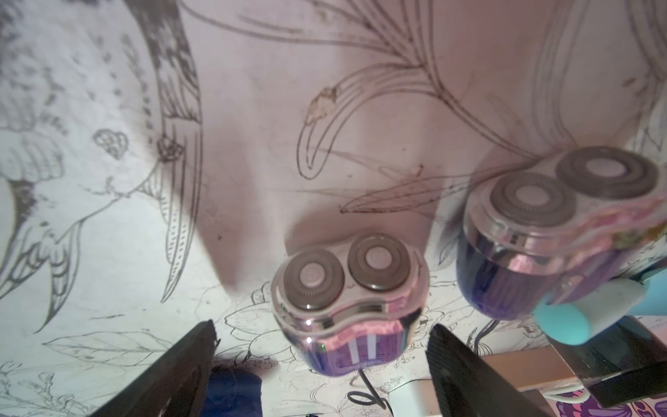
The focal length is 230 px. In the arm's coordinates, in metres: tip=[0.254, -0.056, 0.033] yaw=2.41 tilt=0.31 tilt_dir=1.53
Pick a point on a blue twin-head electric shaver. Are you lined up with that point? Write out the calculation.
Blue twin-head electric shaver: pixel (346, 306)
Where the gripper would land: (322, 336)
Offset right in the image ≈ 0.007 m
Offset up in the image ≈ 0.028 m
Image right, in the arm's axes = (cos(yaw), sin(yaw)) = (cos(2.41), sin(2.41)) = (-0.744, 0.668)
Image up, in the arm's axes = (-sin(yaw), cos(yaw)) = (-0.668, -0.744)
Move = offset right · image right + offset up · image up = 0.007 · (-0.744, 0.668) + 0.028 · (-0.668, -0.744) = (-0.024, -0.016) m
New position = tip + move = (0.254, -0.056) + (-0.024, -0.016) = (0.230, -0.072) m
Length of the move = √((-0.024)² + (-0.016)²) = 0.029 m
Lined up (within 0.02 m)? 0.029 ≥ 0.02, so no
